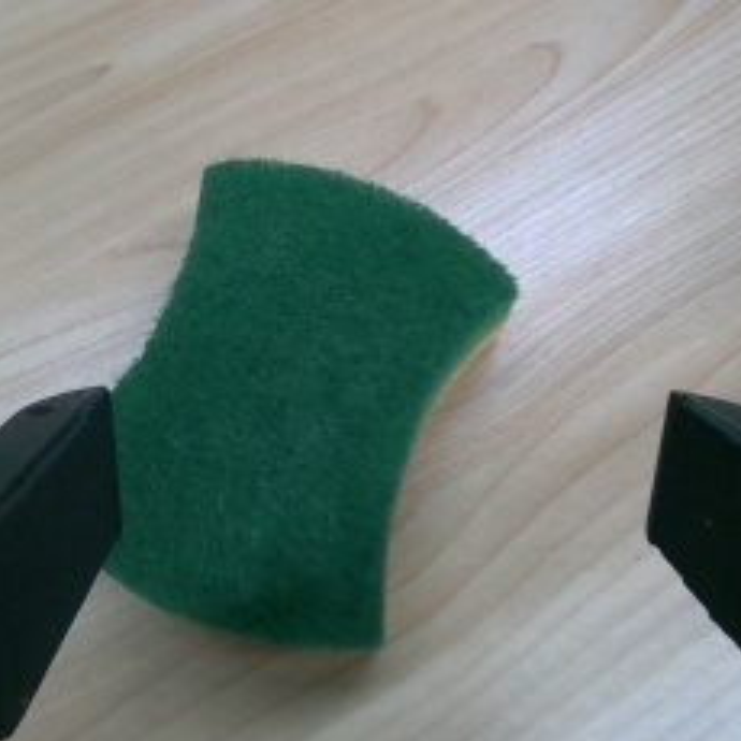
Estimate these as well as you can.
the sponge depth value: 14.7 centimetres
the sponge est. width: 5.8 centimetres
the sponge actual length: 9.6 centimetres
